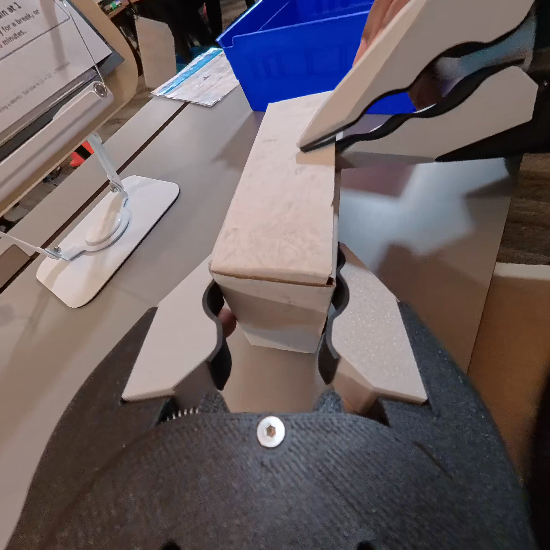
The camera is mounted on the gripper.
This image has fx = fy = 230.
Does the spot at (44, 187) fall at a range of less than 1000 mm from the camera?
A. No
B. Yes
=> A. No
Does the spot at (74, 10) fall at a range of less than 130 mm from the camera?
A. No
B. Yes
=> A. No
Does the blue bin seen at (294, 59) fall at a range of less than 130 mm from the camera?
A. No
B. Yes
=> A. No
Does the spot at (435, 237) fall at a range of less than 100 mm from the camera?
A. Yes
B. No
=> B. No
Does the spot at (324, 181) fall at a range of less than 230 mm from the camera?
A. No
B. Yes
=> B. Yes
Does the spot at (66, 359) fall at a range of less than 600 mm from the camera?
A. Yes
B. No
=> A. Yes
